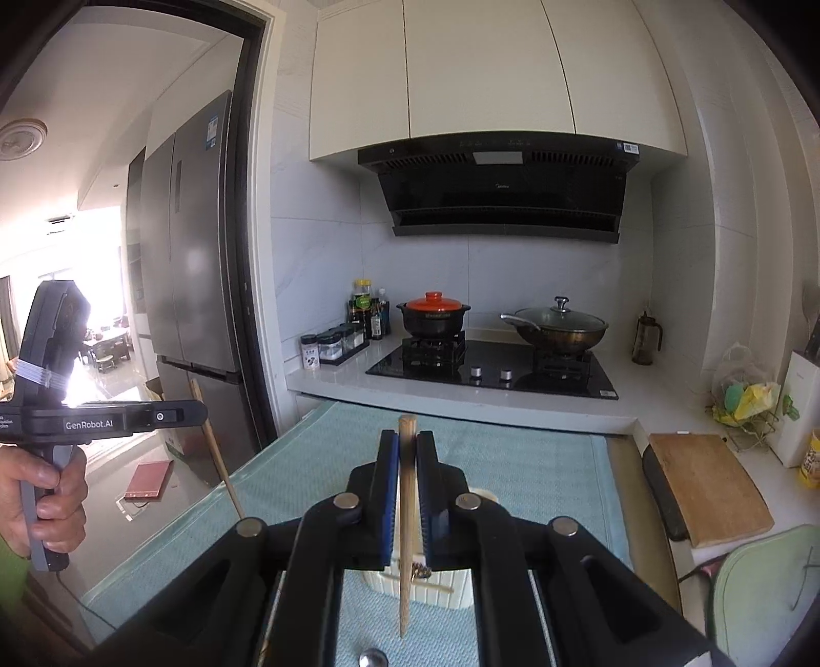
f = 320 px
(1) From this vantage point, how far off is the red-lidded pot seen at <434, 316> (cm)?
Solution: Around 99.5 cm.
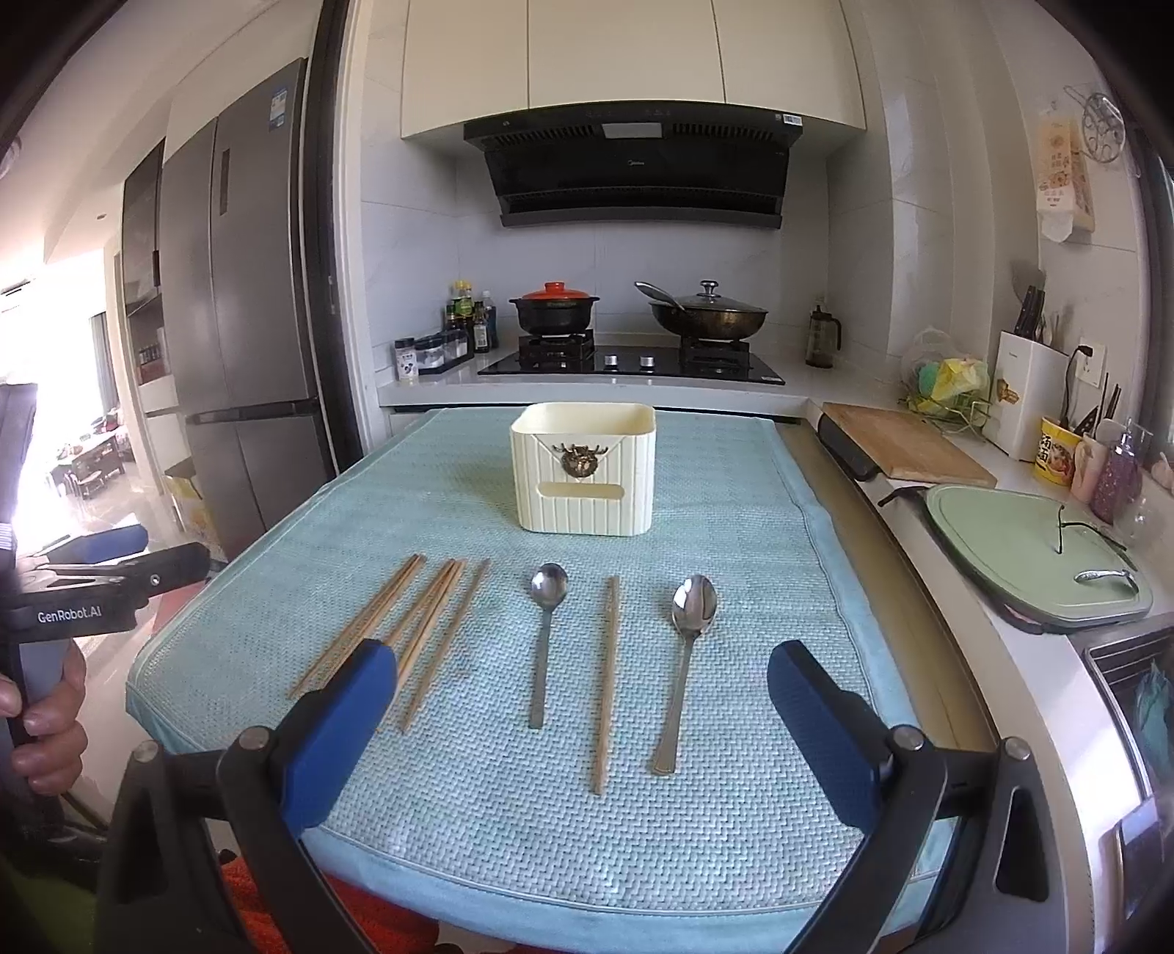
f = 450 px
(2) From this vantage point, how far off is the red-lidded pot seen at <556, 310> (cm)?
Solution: Around 112.2 cm.
